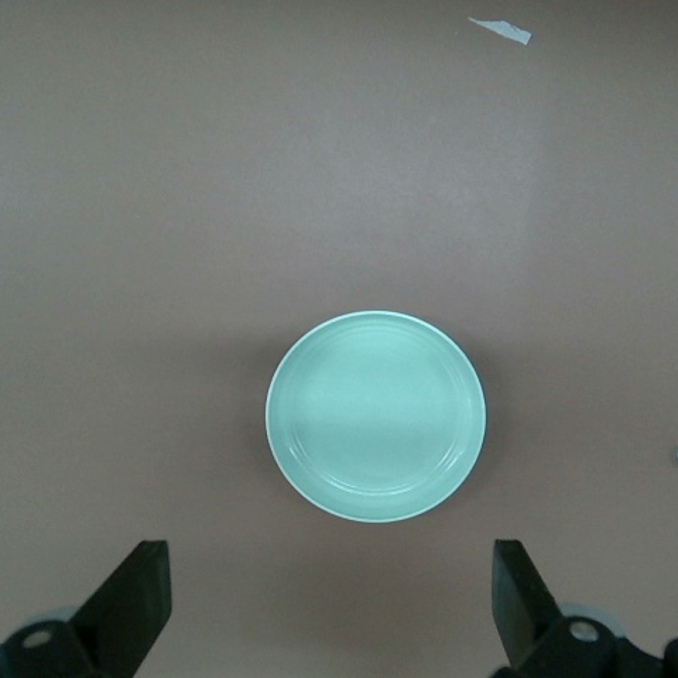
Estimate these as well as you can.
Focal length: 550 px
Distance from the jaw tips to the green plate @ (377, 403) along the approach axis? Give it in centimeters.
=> 34.5 centimeters forward.
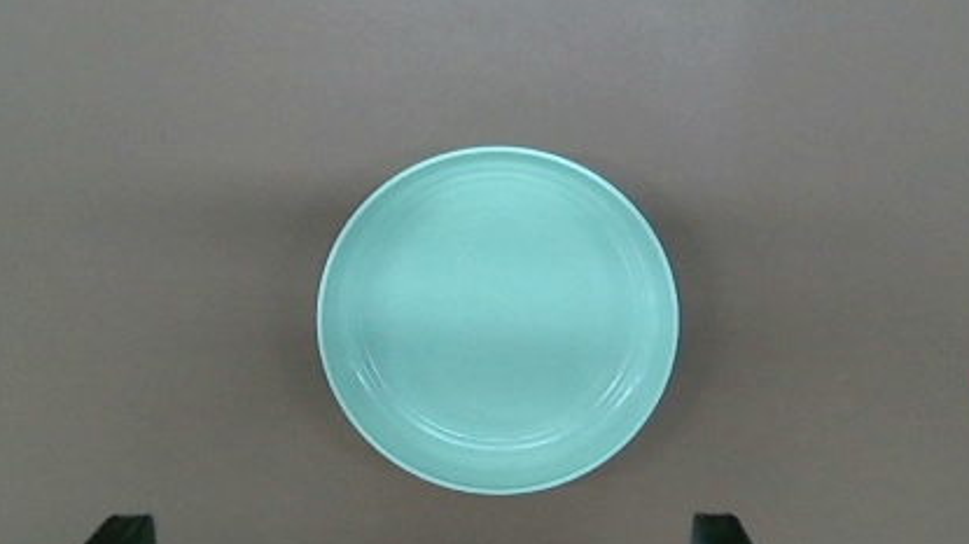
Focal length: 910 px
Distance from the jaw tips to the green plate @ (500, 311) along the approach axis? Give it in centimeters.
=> 34.8 centimeters forward.
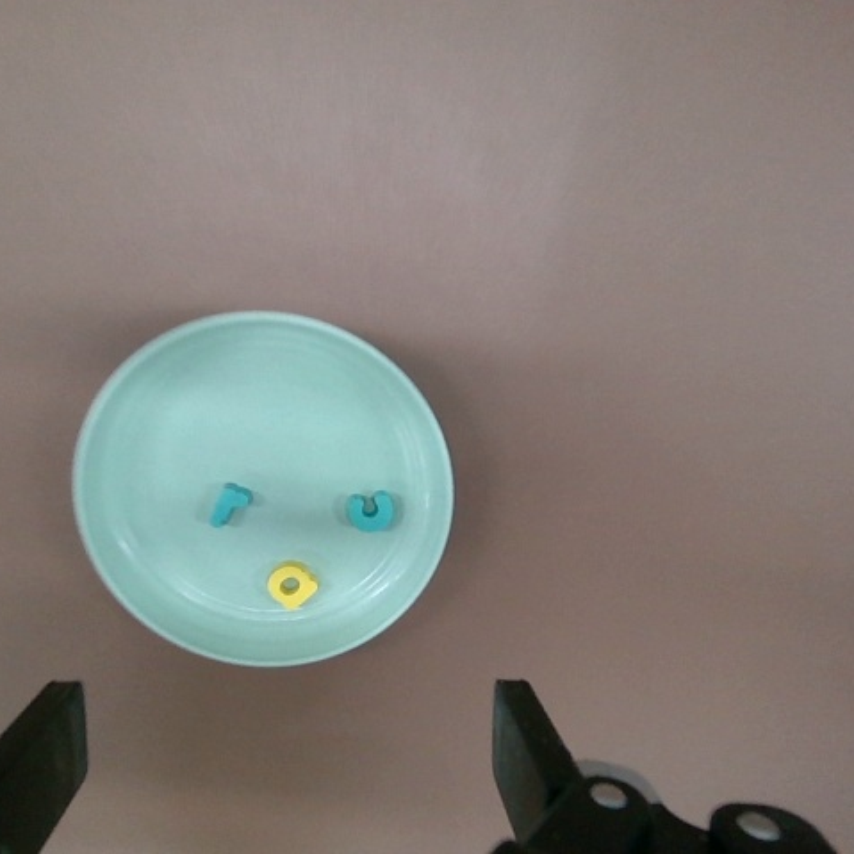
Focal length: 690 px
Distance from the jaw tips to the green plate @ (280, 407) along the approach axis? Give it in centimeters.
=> 21.0 centimeters forward.
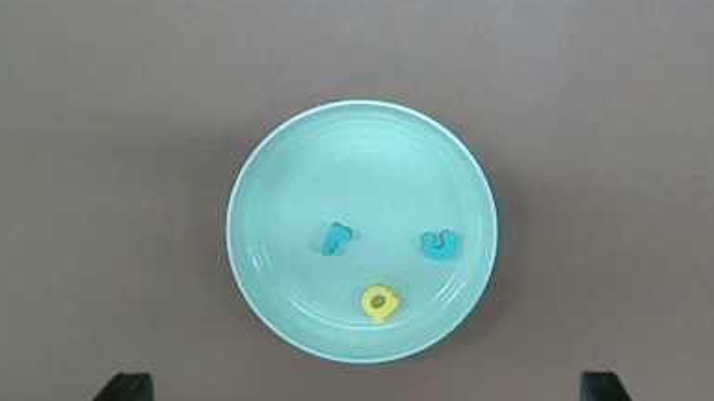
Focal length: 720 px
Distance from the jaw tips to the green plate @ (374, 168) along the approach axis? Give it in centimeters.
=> 37.8 centimeters forward.
